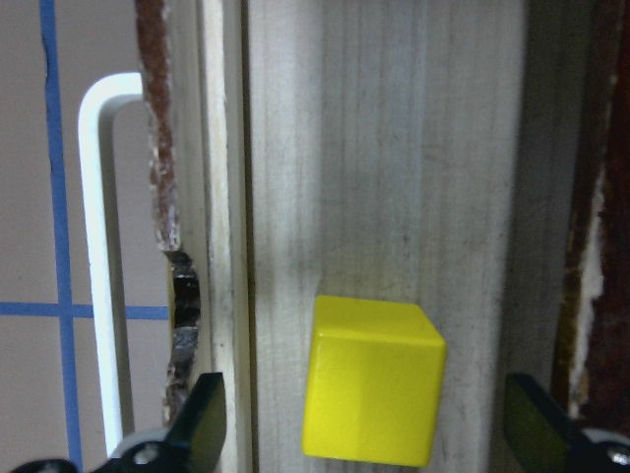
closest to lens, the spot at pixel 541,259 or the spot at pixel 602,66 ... The spot at pixel 602,66.
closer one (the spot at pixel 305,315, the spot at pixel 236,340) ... The spot at pixel 236,340.
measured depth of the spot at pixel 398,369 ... 16 centimeters.
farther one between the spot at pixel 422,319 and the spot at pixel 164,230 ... The spot at pixel 422,319.
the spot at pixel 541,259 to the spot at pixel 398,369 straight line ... 8 centimeters.
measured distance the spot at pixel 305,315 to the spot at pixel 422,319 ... 5 centimeters.
